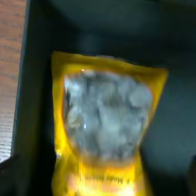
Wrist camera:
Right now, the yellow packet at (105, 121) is 0.059 metres from the gripper tips.
